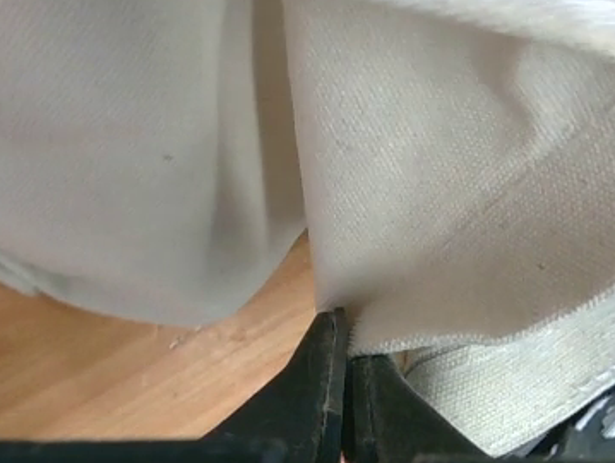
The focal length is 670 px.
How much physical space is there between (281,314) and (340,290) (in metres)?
0.119

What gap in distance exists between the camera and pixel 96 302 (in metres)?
0.205

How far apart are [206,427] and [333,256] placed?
0.130m

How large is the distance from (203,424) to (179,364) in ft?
0.077

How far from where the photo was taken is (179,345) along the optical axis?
22.8 cm

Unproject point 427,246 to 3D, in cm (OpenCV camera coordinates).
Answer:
(2.2, 0.3, 12.1)

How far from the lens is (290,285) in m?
0.250

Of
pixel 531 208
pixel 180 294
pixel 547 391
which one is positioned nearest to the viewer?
pixel 531 208

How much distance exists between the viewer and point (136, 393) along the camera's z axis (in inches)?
8.71

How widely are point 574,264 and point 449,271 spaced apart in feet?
0.073

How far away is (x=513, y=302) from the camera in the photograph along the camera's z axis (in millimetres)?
113

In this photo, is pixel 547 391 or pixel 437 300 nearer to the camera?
pixel 437 300

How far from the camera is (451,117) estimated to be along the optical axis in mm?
112

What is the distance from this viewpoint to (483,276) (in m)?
0.116

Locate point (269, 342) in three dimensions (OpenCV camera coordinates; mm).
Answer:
(-14, 41, 246)

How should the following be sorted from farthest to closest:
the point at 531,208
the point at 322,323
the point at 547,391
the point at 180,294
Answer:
the point at 180,294, the point at 547,391, the point at 322,323, the point at 531,208

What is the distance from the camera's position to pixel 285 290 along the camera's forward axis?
24.9 cm

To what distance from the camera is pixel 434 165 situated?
0.116 m

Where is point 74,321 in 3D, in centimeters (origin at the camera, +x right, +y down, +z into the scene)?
(-7.2, 2.8, 21.1)

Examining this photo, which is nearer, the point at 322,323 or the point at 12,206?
the point at 322,323

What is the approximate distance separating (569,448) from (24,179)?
0.941ft

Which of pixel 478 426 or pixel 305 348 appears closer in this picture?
pixel 305 348

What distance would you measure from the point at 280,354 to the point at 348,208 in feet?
0.447
